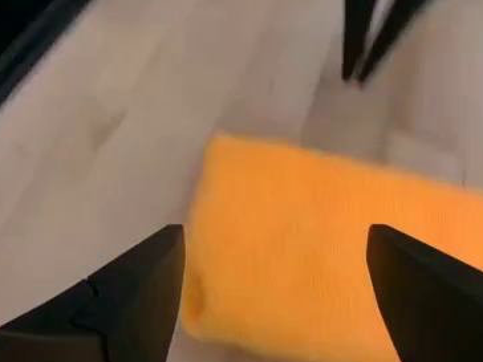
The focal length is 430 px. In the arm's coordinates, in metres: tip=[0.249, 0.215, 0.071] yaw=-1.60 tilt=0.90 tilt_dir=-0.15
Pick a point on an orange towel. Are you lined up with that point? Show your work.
Orange towel: pixel (279, 297)
Going straight down, the gripper lands at: (248, 292)
Offset right in the picture ≈ 0.011 m
Offset up in the picture ≈ -0.002 m
Picture right, in the arm's axes = (cos(yaw), sin(yaw)) = (cos(-1.60), sin(-1.60)) = (-0.029, -1.000)
Picture up, in the arm's axes = (-sin(yaw), cos(yaw)) = (1.000, -0.029)
Move = offset right * picture right + offset up * picture up = 0.011 * (-0.029, -1.000) + (-0.002) * (1.000, -0.029) = (-0.002, -0.011) m
New position = tip + move = (0.249, 0.215) + (-0.002, -0.011) = (0.247, 0.204) m
Length of the move = sqrt((-0.002)^2 + (-0.011)^2) = 0.011 m
Lined up (within 0.02 m)? 0.011 < 0.02, so yes
